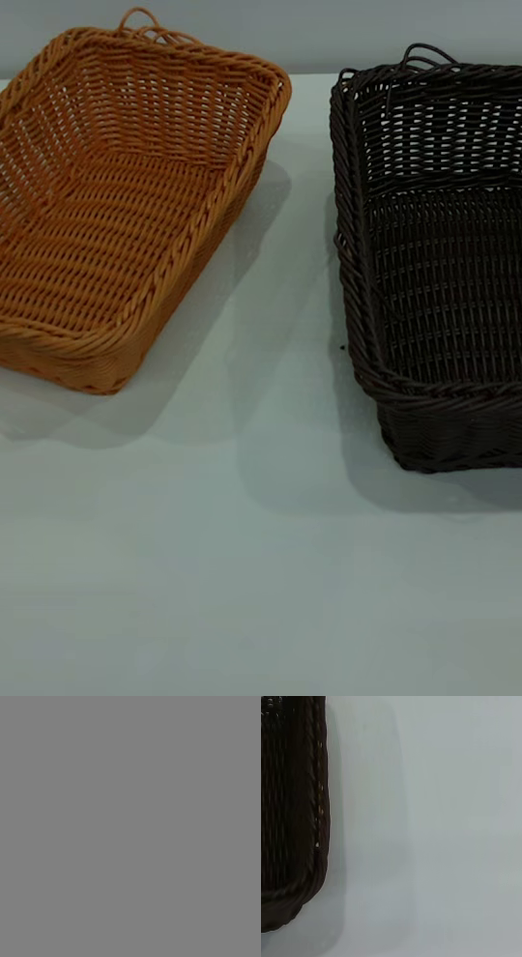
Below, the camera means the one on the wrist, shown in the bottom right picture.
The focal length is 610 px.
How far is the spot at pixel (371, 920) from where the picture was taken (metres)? About 0.514 m.
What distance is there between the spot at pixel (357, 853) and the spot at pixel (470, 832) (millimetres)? About 104 mm.
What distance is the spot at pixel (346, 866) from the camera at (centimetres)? About 54.2 cm.
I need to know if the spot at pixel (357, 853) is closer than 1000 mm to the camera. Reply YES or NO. YES.
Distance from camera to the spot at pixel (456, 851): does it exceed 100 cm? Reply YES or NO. NO.
